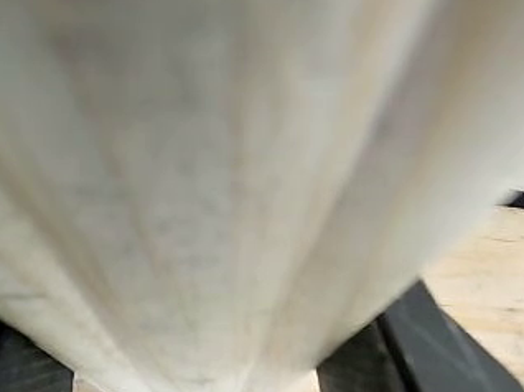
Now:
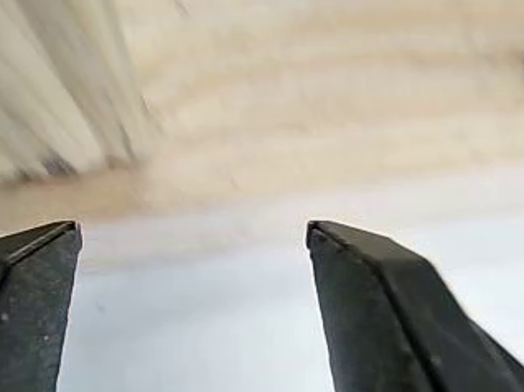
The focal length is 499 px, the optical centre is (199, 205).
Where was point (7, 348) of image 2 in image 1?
on the gripper
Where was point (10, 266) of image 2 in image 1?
on the gripper
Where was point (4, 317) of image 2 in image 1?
on the gripper
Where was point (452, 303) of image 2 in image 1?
on the gripper
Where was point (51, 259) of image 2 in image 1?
on the gripper
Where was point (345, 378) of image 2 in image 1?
on the gripper
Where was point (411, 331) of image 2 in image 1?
on the gripper
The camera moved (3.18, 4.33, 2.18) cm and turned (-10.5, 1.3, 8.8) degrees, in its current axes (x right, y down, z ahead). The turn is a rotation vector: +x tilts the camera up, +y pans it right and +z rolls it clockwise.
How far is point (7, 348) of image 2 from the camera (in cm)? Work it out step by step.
Same point in image 1: it moves with the camera, so can't triangulate
Estimated depth ≈ 6.7 cm
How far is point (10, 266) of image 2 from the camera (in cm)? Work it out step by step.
Same point in image 1: it moves with the camera, so can't triangulate
Estimated depth ≈ 7.1 cm
